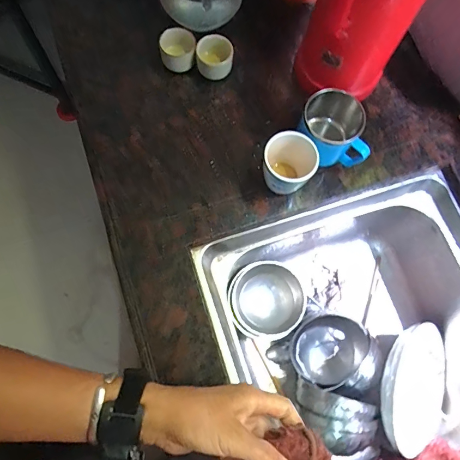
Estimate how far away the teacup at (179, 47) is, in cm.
59.7
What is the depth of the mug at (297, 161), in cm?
52.9
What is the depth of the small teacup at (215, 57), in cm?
59.9
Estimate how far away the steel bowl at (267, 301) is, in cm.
65.7
